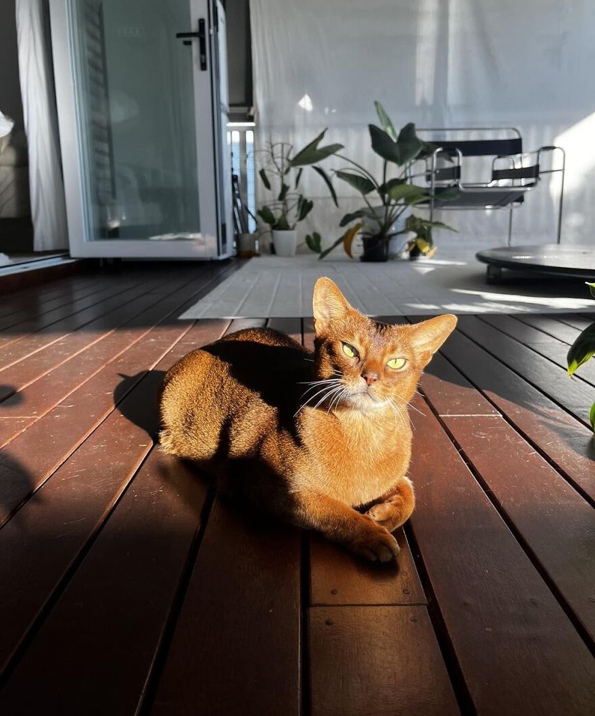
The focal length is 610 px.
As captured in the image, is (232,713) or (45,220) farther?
(45,220)

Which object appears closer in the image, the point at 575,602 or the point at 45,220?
the point at 575,602

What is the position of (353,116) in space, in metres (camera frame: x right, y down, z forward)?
(0.61, -2.64, 6.67)

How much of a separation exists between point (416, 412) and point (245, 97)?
643cm

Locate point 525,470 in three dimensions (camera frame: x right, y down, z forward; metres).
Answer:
(0.44, 0.22, 1.17)

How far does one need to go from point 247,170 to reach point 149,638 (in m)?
7.02

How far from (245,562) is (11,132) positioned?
525 centimetres

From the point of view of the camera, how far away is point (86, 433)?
54.2 inches

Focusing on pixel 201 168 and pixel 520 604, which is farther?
pixel 201 168

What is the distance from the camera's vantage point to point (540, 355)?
6.73 feet

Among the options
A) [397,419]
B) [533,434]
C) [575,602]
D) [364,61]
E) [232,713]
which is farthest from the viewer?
[364,61]

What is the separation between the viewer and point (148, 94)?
4.66 m

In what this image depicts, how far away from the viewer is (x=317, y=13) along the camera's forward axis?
6.45 m

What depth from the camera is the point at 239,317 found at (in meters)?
2.67

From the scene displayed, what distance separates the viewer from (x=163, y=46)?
181 inches

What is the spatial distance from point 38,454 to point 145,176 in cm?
398

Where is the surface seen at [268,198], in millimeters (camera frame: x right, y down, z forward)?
(-333, -1805, 6891)

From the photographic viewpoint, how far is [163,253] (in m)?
4.78

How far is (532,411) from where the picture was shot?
151 cm

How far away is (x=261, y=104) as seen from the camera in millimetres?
6672

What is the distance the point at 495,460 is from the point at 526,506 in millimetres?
199

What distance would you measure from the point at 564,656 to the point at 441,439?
0.68 m

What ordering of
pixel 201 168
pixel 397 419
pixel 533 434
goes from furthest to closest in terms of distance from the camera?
pixel 201 168 → pixel 533 434 → pixel 397 419
